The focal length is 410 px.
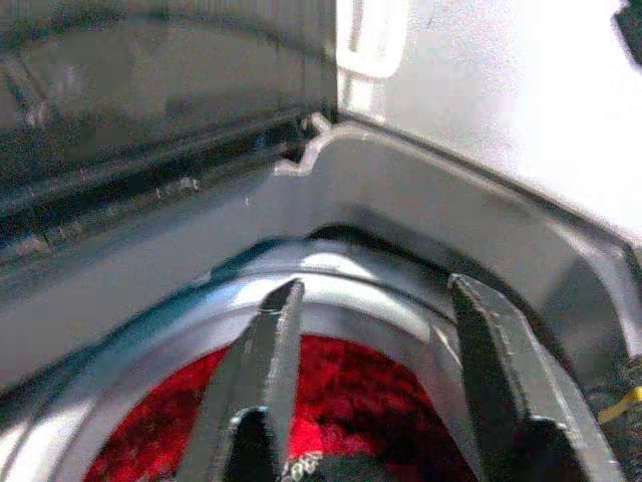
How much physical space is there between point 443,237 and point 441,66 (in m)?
0.423

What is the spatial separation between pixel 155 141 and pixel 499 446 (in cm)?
26.1

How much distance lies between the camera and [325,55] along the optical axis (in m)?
0.354

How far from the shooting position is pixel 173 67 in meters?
0.260

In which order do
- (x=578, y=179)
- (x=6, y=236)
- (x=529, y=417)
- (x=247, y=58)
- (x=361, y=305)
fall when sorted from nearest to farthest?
(x=529, y=417), (x=6, y=236), (x=247, y=58), (x=361, y=305), (x=578, y=179)

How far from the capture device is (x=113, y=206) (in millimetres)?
253

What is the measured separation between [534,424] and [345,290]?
34.0 cm

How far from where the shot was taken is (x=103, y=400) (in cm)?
33.4

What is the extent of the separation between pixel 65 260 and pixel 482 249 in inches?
11.30

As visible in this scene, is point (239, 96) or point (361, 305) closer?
point (239, 96)

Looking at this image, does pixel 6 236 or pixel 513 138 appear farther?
pixel 513 138

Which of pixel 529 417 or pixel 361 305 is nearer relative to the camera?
pixel 529 417

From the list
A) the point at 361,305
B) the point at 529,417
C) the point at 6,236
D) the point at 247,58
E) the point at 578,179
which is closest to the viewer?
the point at 529,417

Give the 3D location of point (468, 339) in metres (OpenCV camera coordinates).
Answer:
(0.032, 0.022, 0.092)

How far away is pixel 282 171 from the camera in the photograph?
0.314 meters

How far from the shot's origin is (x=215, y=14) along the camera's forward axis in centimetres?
26.8

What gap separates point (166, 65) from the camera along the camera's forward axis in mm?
256

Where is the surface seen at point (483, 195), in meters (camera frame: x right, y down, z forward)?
(0.123, -0.035, 0.317)

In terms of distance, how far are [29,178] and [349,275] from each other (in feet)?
0.882

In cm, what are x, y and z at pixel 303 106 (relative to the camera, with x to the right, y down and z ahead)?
(-1.8, -11.4, 35.1)

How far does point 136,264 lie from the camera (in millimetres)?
267

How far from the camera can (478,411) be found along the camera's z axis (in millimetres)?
83

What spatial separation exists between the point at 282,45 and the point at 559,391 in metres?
0.316
